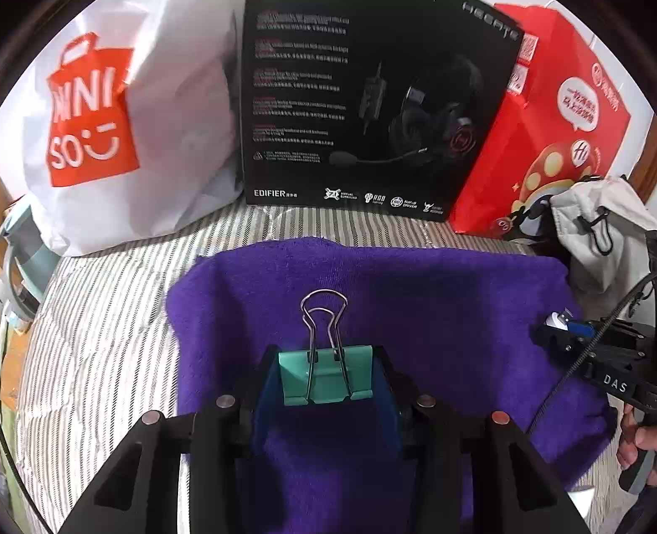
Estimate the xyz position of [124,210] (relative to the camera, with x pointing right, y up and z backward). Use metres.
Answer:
(-0.150, 0.045, -0.143)

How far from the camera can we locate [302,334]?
156mm

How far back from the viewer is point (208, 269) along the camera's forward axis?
0.14 m

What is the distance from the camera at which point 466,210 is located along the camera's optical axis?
23.7cm

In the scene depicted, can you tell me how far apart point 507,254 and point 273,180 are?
0.721 feet

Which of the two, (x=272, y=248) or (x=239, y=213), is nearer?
(x=272, y=248)

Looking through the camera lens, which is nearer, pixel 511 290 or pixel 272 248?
pixel 272 248

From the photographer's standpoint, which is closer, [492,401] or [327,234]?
[492,401]

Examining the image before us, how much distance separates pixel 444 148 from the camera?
7.59 inches

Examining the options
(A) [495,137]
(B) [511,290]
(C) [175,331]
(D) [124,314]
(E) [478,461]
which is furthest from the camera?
(B) [511,290]

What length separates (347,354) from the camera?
0.345ft

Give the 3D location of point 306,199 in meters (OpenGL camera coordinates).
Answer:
(-0.020, 0.063, -0.234)

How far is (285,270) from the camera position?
155 mm

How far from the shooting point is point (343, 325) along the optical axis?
16.4cm

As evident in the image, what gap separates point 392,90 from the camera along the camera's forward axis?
15.5 cm

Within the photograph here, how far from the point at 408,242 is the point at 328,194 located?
87 millimetres

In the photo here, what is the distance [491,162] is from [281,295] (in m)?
0.22

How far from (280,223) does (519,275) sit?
232 millimetres

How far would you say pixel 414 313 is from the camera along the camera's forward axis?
17.6 centimetres

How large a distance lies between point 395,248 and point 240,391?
134 millimetres

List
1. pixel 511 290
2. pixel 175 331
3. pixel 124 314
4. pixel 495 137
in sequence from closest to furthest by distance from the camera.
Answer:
pixel 175 331 → pixel 124 314 → pixel 495 137 → pixel 511 290

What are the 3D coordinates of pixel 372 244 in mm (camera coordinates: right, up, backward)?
(39, 20, -227)

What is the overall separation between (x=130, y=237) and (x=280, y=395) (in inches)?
7.08
